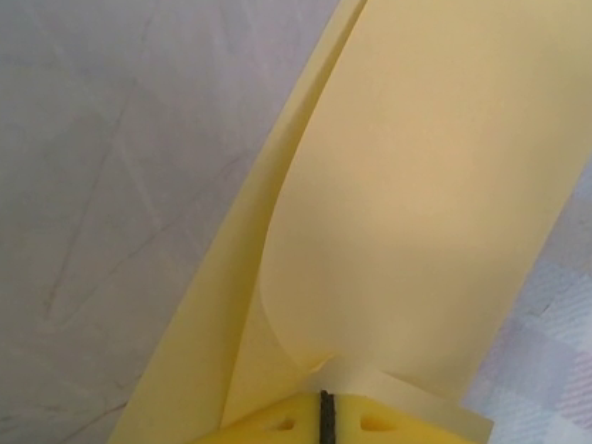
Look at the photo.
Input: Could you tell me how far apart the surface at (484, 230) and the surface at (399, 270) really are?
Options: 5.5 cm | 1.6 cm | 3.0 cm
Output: 3.0 cm
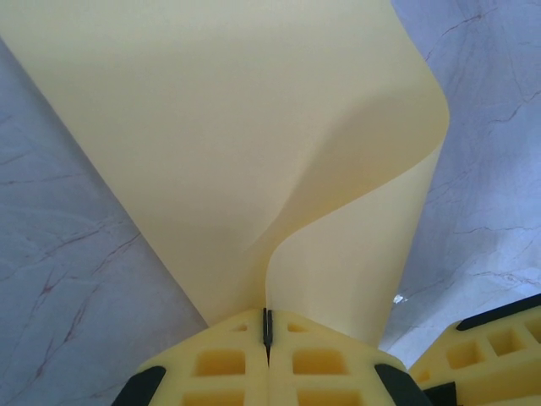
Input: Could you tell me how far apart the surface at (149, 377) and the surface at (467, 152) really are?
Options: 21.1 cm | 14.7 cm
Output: 14.7 cm
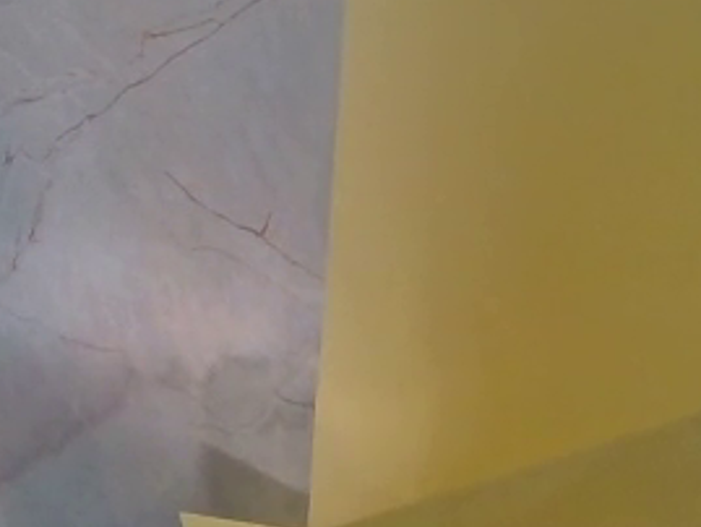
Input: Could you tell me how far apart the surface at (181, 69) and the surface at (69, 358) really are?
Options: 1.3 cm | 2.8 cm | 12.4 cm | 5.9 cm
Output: 5.9 cm
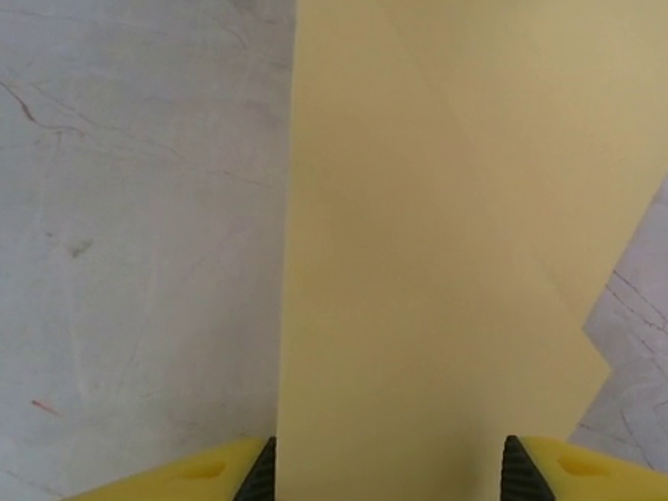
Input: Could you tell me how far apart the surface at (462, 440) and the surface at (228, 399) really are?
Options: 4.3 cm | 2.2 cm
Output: 4.3 cm
